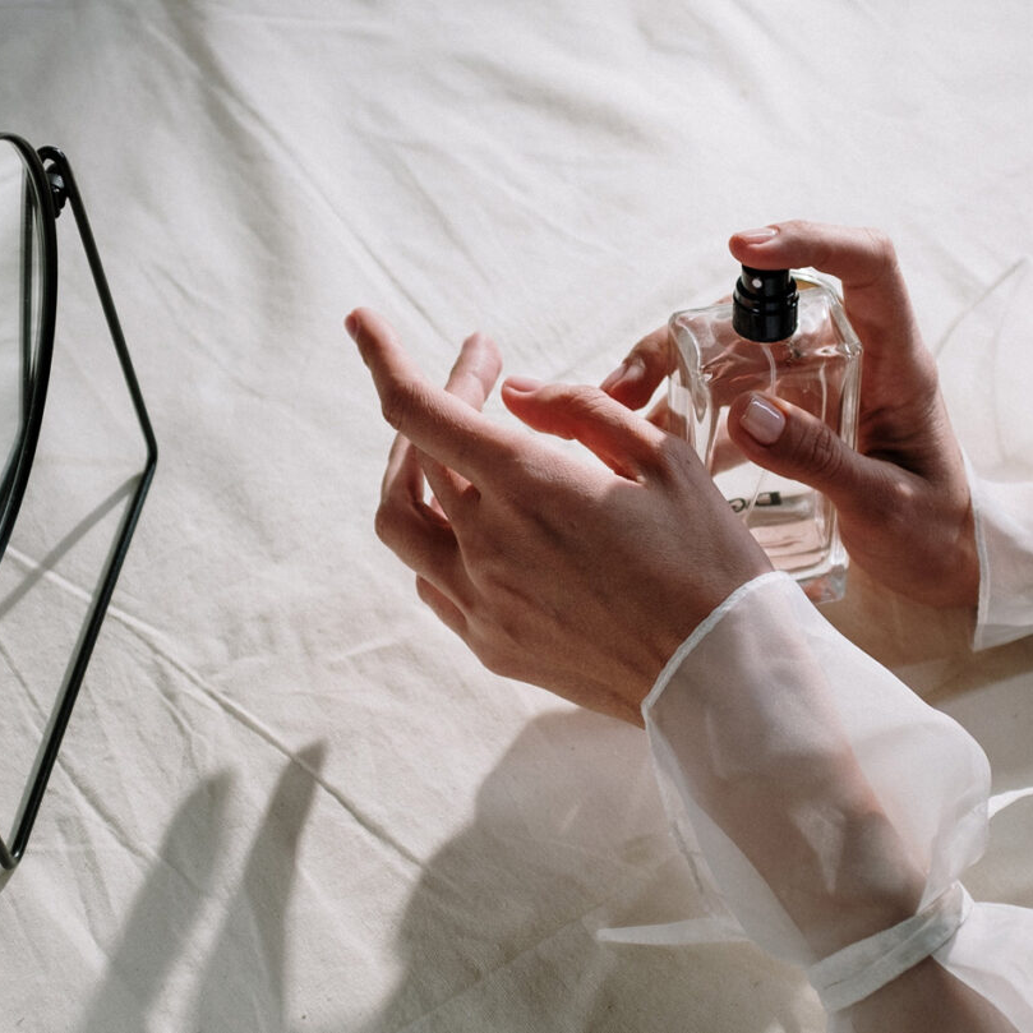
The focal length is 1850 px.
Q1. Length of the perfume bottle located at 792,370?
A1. 0.105 m.

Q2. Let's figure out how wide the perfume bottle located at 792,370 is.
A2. 0.058 m.

